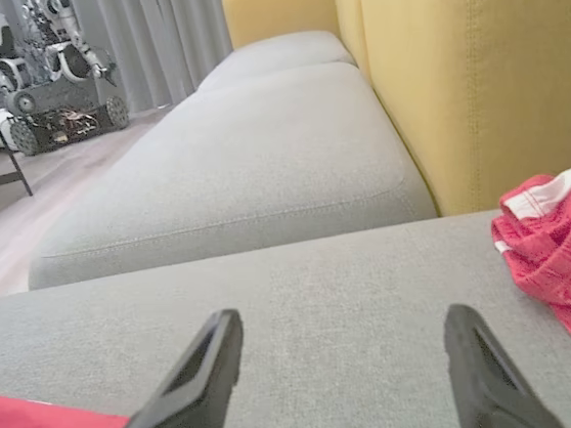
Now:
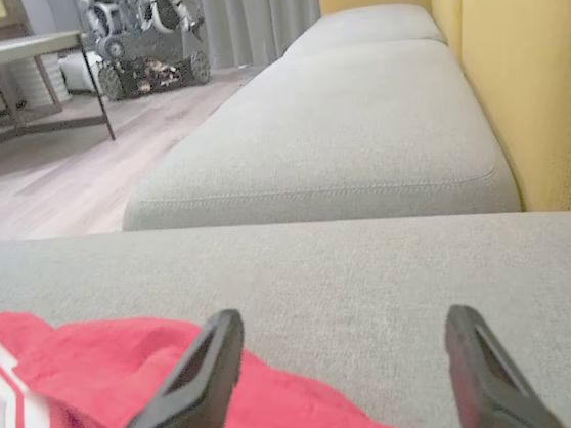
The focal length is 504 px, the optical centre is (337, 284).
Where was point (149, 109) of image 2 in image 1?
[68, 159]
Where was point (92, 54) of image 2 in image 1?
[0, 111]
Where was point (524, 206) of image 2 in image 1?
[439, 212]
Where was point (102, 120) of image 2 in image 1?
[17, 176]
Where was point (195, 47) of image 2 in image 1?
[110, 93]
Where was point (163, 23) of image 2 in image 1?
[73, 72]
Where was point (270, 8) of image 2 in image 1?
[182, 47]
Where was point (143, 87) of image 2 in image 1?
[60, 138]
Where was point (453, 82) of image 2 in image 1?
[361, 100]
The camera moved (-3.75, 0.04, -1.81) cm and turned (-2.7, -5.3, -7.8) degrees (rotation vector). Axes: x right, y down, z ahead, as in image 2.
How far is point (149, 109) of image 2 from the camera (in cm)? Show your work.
In image 1: (68, 159)
Lens distortion: small
Corrected for the turn = (68, 159) rotated by (2.7, 5.3, 7.8) degrees = (142, 108)
Disparity in x = 142 − 149 = -7 px, too small to triangulate
Depth by eye ≈ 283.1 cm
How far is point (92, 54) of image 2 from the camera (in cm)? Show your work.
In image 1: (0, 111)
Lens distortion: small
Corrected for the turn = (0, 111) rotated by (2.7, 5.3, 7.8) degrees = (85, 54)
Disparity in x = 85 − 92 = -7 px, too small to triangulate
Depth by eye ≈ 323.8 cm
